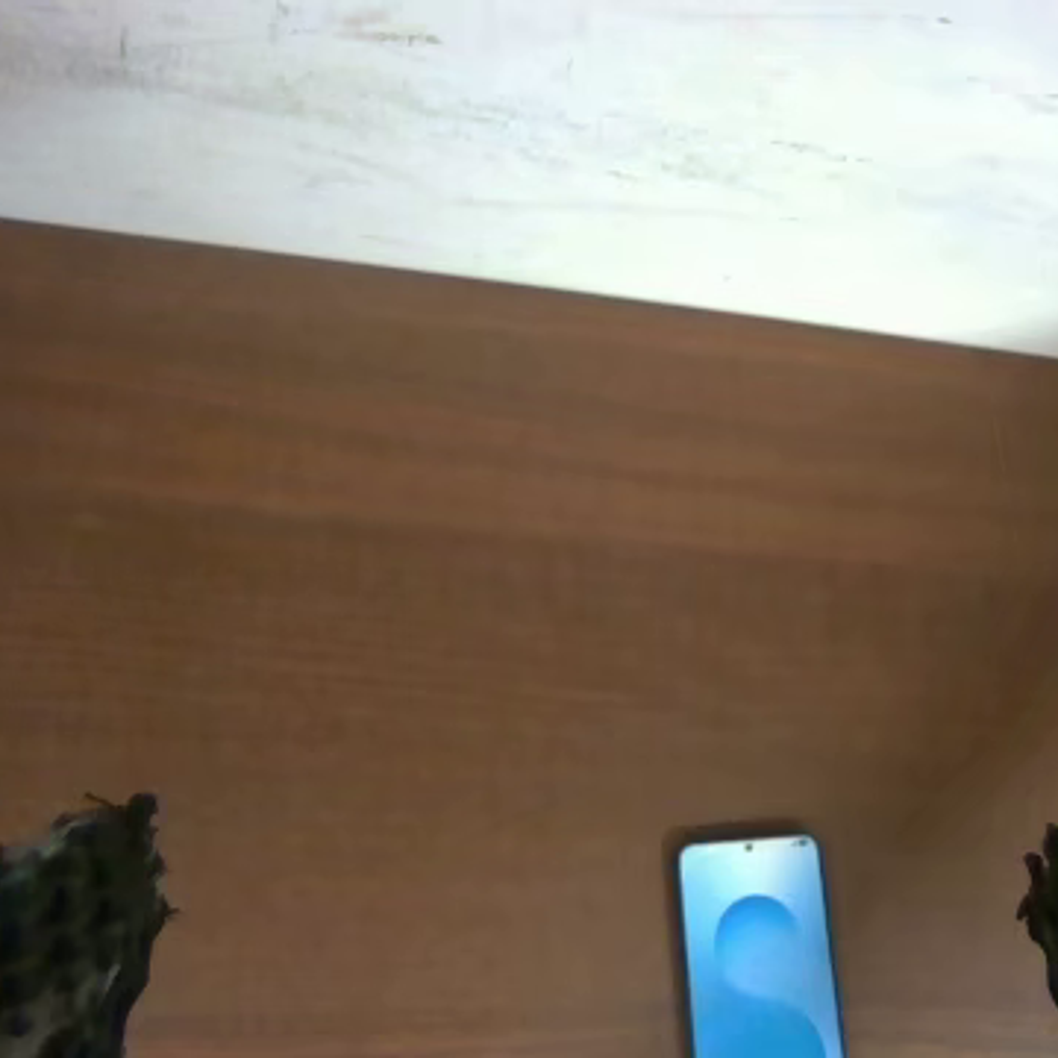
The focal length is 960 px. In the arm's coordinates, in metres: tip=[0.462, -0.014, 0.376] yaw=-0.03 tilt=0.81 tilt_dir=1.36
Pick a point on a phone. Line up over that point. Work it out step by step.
Phone: at (753, 909)
Spot straight below the gripper: (455, 867)
Offset right in the picture: about 0.147 m
Offset up in the picture: about -0.018 m
Picture right, in the arm's axes = (cos(yaw), sin(yaw)) = (cos(-0.03), sin(-0.03)) = (1.000, -0.030)
Picture up, in the arm's axes = (-sin(yaw), cos(yaw)) = (0.030, 1.000)
Move = offset right * picture right + offset up * picture up = 0.147 * (1.000, -0.030) + (-0.018) * (0.030, 1.000) = (0.146, -0.022) m
New position = tip + move = (0.462, -0.014) + (0.146, -0.022) = (0.608, -0.036) m
Distance to move = sqrt(0.146^2 + (-0.022)^2) = 0.148 m
Lined up before the move (within 0.02 m)? 0.148 >= 0.02, so no
